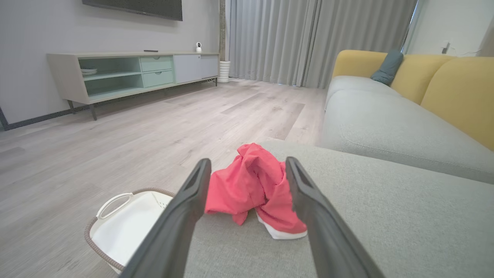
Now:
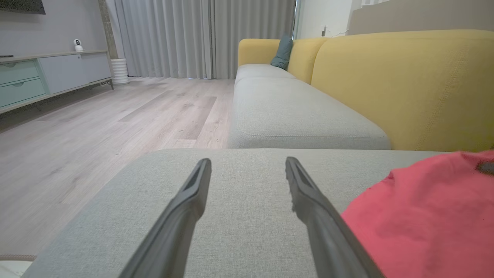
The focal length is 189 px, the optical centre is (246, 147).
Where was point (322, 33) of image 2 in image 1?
[443, 50]
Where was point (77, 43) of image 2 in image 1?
[198, 45]
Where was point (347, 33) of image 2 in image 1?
[479, 53]
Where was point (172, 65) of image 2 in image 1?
[266, 70]
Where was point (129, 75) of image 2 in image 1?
[229, 76]
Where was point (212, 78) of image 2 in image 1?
[301, 85]
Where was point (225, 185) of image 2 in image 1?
[348, 176]
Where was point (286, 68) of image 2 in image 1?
[390, 84]
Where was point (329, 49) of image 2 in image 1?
[454, 69]
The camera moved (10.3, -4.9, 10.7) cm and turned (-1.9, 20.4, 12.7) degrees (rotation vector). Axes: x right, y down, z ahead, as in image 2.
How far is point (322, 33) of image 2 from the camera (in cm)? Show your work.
In image 1: (443, 50)
Lens distortion: too large to triangulate
Estimated depth ≈ 207.3 cm
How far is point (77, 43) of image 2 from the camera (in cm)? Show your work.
In image 1: (198, 45)
Lens distortion: too large to triangulate
Estimated depth ≈ 225.9 cm
